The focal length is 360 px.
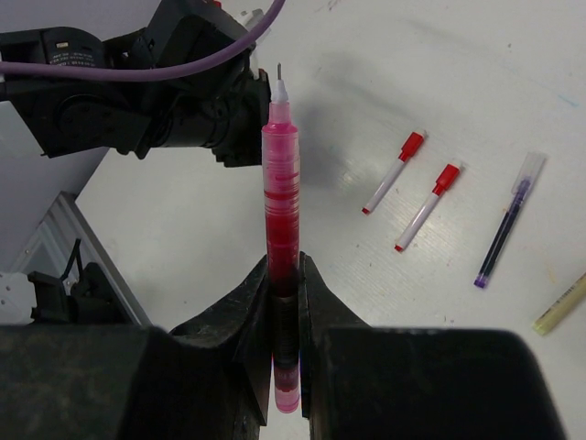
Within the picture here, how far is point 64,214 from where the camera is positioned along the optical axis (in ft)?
2.24

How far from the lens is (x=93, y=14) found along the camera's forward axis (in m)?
0.57

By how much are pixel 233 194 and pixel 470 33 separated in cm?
35.2

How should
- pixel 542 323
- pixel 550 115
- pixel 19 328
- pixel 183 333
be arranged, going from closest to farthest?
pixel 19 328 < pixel 183 333 < pixel 542 323 < pixel 550 115

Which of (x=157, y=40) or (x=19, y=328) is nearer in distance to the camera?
(x=19, y=328)

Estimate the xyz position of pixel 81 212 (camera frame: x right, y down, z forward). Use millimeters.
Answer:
(-411, -11, 671)

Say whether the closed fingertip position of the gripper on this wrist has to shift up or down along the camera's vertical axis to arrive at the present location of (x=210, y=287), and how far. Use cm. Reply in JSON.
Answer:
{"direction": "down", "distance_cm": 7.6}

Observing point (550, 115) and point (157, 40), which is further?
point (550, 115)

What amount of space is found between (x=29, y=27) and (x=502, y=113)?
0.66 m

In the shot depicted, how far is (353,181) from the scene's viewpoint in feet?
1.41

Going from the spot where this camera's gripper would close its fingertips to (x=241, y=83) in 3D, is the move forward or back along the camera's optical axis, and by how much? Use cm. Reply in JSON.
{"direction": "forward", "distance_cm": 18.1}

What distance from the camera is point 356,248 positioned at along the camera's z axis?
16.11 inches

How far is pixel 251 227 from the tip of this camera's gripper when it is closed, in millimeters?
338

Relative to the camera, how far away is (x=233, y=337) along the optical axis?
0.220 ft

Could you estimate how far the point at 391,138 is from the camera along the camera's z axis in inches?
16.54

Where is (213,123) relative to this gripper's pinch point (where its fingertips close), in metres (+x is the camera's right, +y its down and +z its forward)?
(-0.071, -0.103, 0.171)

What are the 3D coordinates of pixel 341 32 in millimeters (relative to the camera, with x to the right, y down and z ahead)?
(57, -252, 487)

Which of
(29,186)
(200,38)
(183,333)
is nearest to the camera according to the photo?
(183,333)

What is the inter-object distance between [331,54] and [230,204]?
9.78 inches

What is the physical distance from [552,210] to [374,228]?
170mm

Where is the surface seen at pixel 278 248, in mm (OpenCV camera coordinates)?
(-6, 10, 112)

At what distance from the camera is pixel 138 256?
22.50 inches

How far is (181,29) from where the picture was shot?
24.3 cm

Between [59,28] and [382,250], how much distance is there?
342 millimetres

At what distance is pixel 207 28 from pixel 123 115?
85mm

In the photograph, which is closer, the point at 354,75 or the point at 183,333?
the point at 183,333

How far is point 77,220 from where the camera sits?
0.66 m
